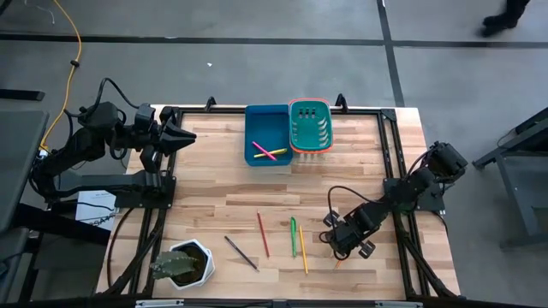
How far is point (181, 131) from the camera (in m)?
0.67
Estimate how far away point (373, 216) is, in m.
0.72
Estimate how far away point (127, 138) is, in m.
0.64
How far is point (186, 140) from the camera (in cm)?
65.6
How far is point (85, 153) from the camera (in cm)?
61.9
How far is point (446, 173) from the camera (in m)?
0.68
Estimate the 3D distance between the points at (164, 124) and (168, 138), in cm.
6.9
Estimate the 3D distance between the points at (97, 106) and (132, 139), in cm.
9.9
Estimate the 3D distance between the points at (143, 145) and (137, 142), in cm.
1.4
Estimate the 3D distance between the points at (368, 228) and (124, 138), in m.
0.65
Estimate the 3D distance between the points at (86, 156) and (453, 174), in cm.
86.8
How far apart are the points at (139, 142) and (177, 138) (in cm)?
8.6
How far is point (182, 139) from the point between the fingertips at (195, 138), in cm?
3.1
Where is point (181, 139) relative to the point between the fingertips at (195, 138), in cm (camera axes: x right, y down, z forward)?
-2.9, 0.5, -2.1
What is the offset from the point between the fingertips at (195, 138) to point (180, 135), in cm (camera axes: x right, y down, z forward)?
-3.9, -0.7, 0.4
